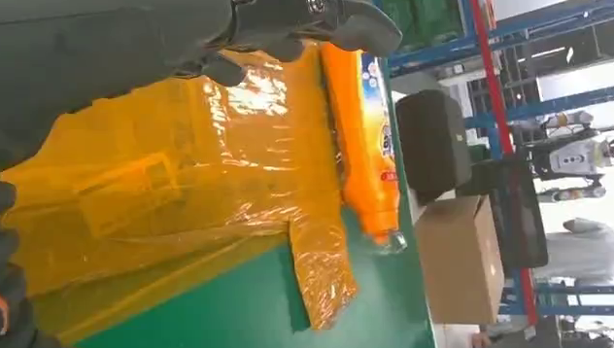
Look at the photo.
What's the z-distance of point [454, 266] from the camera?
789 millimetres

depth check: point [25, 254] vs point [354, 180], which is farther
point [354, 180]

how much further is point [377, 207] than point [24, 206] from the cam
298 millimetres

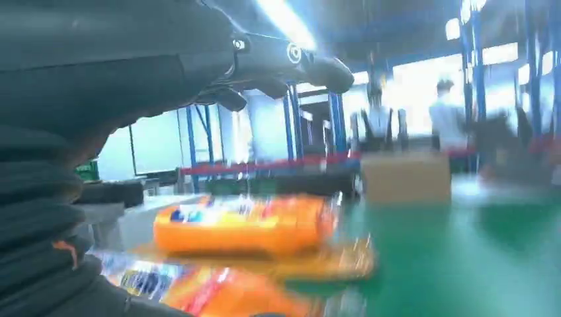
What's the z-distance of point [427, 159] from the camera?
693 millimetres

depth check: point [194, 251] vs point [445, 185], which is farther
point [445, 185]

